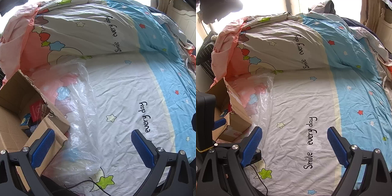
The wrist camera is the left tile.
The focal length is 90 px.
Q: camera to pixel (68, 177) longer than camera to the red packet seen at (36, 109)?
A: nope
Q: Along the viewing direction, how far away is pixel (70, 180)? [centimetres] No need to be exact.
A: 20 centimetres
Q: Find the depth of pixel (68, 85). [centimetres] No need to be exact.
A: 36 centimetres
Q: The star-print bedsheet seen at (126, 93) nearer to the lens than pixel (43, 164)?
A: nope
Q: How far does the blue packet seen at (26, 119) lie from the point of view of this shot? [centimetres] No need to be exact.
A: 25 centimetres
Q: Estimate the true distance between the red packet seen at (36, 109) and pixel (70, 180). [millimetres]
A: 276 millimetres
